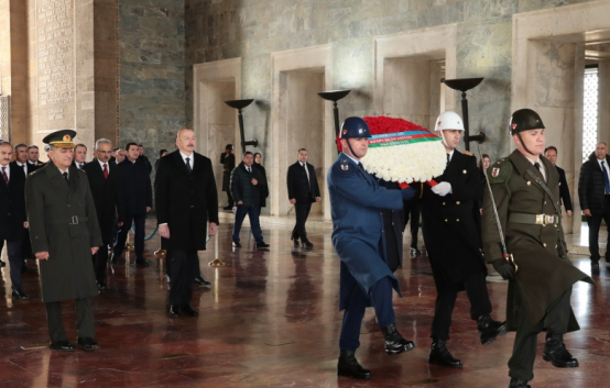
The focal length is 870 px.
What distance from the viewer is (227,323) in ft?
23.3

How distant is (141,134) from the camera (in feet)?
68.0

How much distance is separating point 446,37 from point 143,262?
6563 millimetres

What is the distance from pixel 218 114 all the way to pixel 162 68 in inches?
68.0

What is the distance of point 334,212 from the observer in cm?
528

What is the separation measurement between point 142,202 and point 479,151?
19.4ft

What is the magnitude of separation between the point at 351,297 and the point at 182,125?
16.5 m

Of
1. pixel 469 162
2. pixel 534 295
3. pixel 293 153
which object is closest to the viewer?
pixel 534 295

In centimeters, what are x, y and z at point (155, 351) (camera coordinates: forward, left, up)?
(608, 104, -110)

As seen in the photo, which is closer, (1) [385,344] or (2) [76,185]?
(1) [385,344]

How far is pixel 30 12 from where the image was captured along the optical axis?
932 inches

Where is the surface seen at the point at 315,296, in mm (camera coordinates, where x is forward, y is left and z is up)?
(8465, -102, -995)

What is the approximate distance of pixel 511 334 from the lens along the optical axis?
6.60 metres

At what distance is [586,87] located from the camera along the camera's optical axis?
1854 cm

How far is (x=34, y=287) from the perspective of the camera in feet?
30.0

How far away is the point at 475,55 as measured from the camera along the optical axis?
46.1 feet

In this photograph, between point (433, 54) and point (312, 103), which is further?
point (312, 103)

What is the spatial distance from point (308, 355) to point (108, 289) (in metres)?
3.73

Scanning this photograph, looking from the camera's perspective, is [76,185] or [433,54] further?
[433,54]

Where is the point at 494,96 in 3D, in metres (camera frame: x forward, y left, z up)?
(13.78, -3.01, 1.56)

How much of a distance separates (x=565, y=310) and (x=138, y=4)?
17565 millimetres

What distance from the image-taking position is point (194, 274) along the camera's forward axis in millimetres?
7786

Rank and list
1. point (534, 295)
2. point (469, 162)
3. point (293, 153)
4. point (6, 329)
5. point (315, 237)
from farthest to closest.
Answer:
point (293, 153), point (315, 237), point (6, 329), point (469, 162), point (534, 295)
